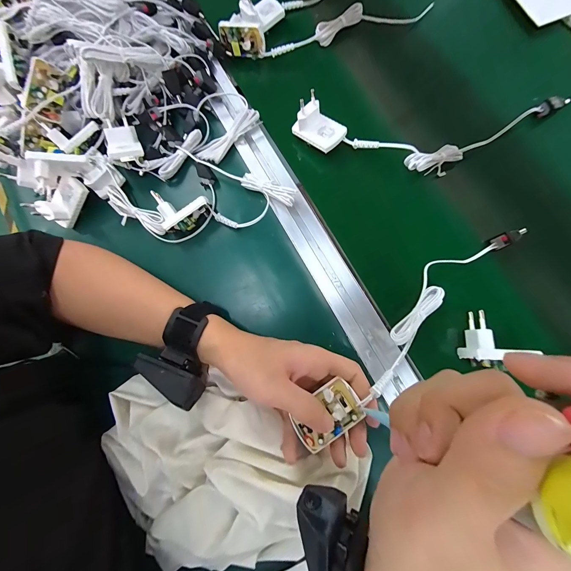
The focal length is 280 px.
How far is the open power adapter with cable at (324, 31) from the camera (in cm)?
37.7
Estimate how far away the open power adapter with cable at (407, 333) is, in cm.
28.0
